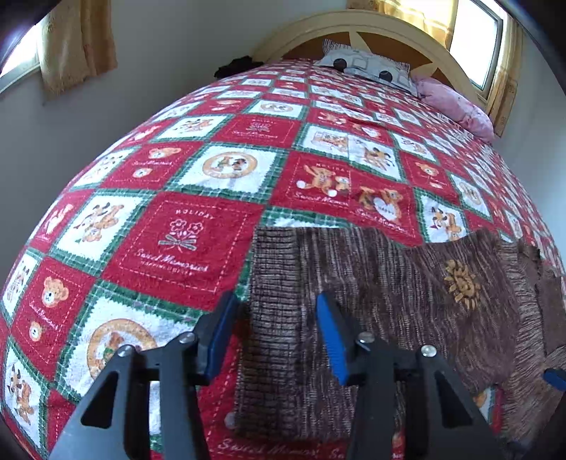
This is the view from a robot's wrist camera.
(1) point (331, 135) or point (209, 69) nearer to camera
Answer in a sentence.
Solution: Of point (331, 135) and point (209, 69), the one in front from the camera's view is point (331, 135).
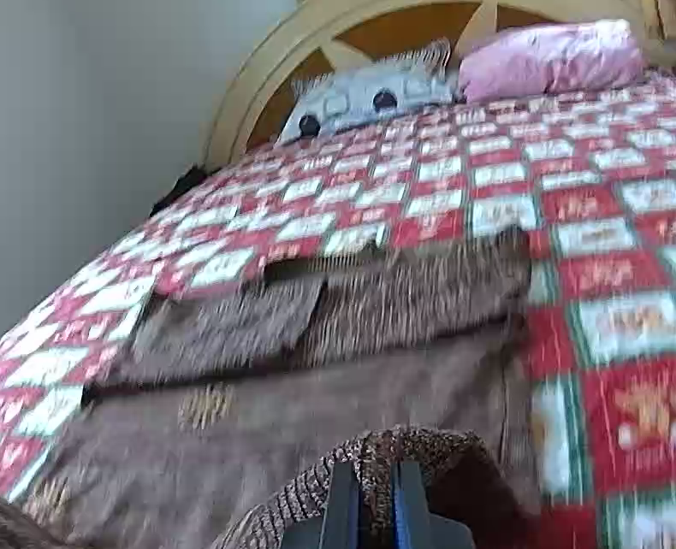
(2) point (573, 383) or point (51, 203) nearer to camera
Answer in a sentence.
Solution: Of point (573, 383) and point (51, 203), the one in front from the camera's view is point (573, 383).
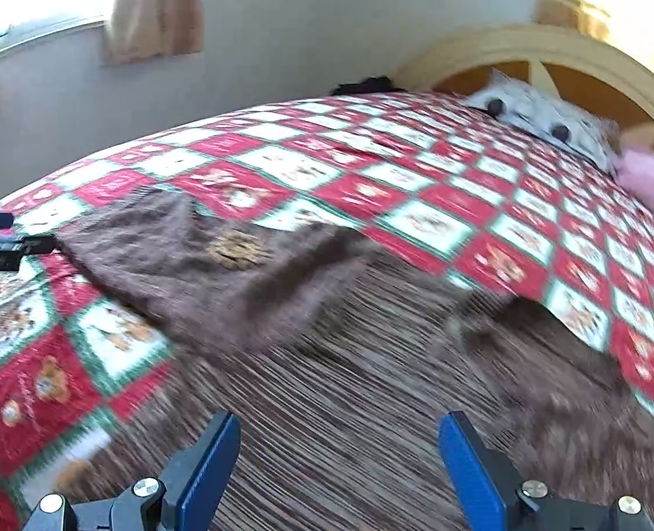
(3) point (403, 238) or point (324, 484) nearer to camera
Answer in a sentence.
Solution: Of point (403, 238) and point (324, 484), the one in front from the camera's view is point (324, 484).
